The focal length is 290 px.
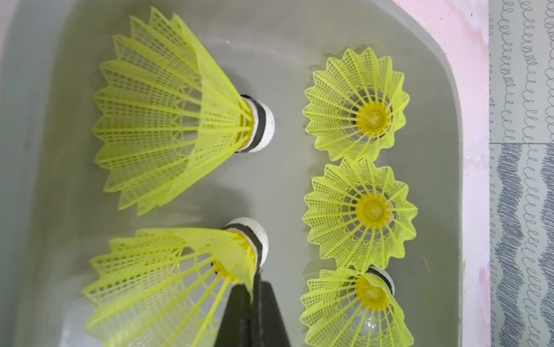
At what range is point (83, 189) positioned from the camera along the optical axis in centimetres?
11.0

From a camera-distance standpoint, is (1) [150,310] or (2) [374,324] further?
(2) [374,324]

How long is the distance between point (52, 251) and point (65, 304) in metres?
0.021

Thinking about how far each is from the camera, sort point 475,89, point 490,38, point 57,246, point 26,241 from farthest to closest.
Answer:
point 490,38
point 475,89
point 57,246
point 26,241

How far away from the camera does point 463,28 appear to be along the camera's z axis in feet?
1.305

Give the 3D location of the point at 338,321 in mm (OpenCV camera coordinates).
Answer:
(41, 94, 222)

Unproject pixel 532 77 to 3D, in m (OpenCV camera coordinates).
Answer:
(0.414, -0.150, 0.506)

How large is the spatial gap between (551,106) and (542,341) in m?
0.349

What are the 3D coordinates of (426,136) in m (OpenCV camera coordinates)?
(0.111, -0.028, 0.231)

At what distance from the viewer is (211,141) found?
0.303 ft

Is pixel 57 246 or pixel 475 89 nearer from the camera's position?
pixel 57 246

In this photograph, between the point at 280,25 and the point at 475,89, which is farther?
the point at 475,89

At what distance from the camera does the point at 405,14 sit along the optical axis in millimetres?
156

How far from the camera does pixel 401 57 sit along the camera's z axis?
183mm

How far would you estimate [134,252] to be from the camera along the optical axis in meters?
0.122

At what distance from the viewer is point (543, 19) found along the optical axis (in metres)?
0.486

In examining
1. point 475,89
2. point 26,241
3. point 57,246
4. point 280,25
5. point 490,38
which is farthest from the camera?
point 490,38

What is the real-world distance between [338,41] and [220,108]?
0.108 metres

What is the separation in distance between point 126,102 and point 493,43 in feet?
2.101

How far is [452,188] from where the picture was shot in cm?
22.4

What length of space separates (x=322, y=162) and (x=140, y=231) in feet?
0.404

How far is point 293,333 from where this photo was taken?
203 millimetres

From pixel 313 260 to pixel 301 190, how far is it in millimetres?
47
